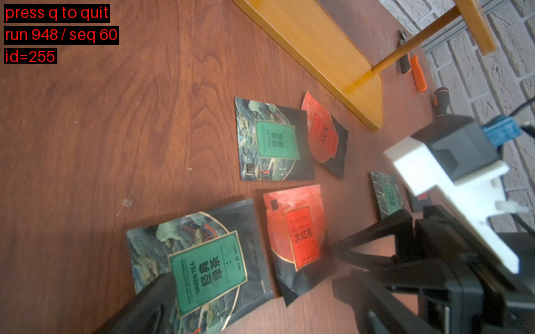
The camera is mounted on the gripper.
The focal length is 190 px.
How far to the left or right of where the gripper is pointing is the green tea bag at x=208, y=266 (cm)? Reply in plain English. Compared with the fingertips, the green tea bag at x=208, y=266 sits off to the side by 4.0 cm left.
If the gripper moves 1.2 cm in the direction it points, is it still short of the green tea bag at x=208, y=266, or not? yes
